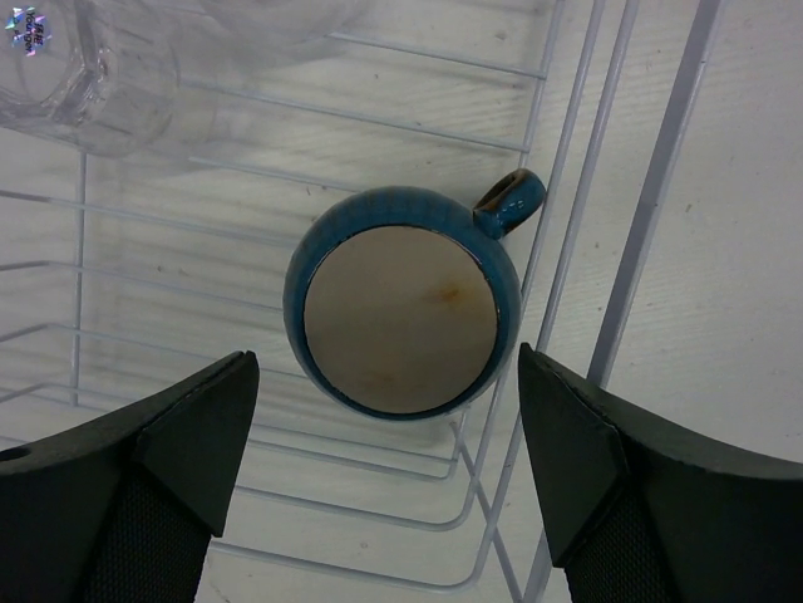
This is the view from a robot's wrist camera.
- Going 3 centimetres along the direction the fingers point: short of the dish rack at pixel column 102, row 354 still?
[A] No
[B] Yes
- [B] Yes
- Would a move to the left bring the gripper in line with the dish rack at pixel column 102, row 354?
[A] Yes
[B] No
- [A] Yes
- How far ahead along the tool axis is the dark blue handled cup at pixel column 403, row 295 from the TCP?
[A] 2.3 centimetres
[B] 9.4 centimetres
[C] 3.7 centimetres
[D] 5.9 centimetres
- [A] 2.3 centimetres
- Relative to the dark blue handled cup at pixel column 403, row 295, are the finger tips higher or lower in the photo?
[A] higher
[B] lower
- [B] lower
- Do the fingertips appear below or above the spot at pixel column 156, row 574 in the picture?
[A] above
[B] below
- [A] above
